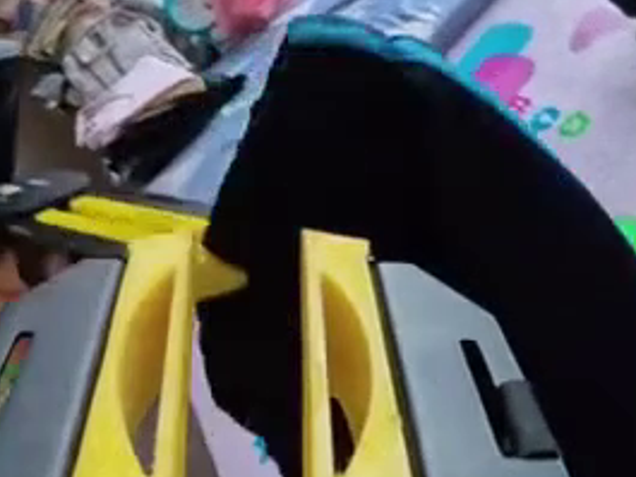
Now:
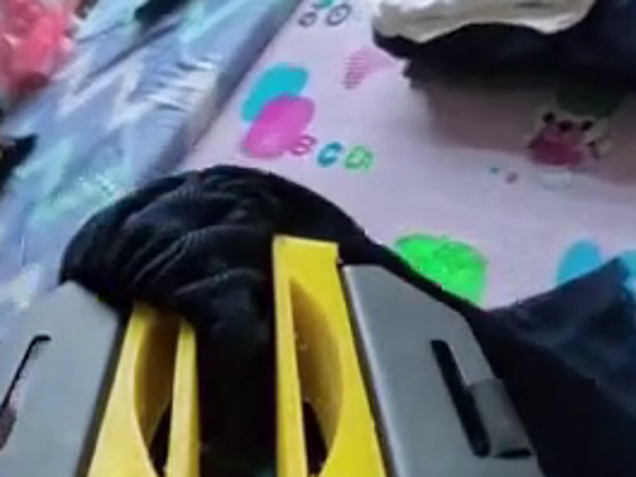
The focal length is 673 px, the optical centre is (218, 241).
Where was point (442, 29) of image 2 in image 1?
out of view
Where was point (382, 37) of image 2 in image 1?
out of view
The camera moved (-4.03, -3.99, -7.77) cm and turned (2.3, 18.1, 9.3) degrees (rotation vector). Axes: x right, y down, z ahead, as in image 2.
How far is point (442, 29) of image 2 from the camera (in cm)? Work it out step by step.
In image 1: out of view, so can't triangulate
Estimated depth ≈ 77.3 cm
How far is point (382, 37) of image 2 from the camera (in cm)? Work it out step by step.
In image 1: out of view, so can't triangulate
Estimated depth ≈ 86.4 cm
